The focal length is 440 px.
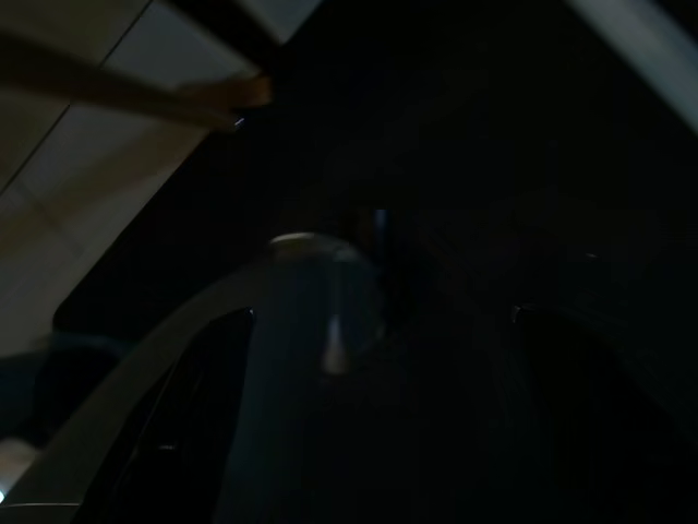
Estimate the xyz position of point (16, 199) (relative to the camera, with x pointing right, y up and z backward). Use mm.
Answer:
(-534, 91, -709)

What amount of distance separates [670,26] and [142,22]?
686 millimetres

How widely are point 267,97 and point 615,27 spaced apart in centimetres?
43.9

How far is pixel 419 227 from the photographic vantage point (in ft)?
1.861

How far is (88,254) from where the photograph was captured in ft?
2.267

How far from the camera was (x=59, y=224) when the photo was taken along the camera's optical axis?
698 millimetres

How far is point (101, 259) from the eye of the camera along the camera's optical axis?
2.256ft

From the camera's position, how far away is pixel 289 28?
0.590 metres

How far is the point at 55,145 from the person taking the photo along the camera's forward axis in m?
0.687

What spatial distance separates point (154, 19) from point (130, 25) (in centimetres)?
3.8

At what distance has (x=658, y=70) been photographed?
0.517m

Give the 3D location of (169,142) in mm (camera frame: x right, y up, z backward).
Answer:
(-261, 166, -644)

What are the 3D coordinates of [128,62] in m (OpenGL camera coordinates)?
(-0.322, 0.283, -0.643)

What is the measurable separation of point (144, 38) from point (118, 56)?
4.9 centimetres

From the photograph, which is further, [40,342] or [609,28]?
[40,342]

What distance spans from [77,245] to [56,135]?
0.566ft

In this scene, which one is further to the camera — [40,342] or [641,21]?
[40,342]

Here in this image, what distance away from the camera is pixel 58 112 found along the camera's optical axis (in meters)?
0.682

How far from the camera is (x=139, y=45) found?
0.638 meters

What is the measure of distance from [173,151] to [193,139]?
0.038 metres
